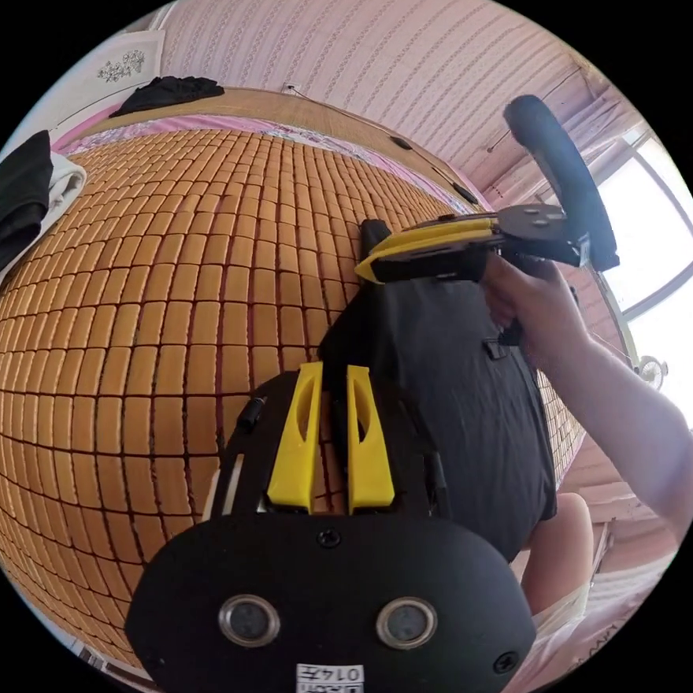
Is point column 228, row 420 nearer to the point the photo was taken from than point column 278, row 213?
yep
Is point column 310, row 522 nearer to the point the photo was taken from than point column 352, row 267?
yep
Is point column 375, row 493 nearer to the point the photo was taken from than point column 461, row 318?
yep
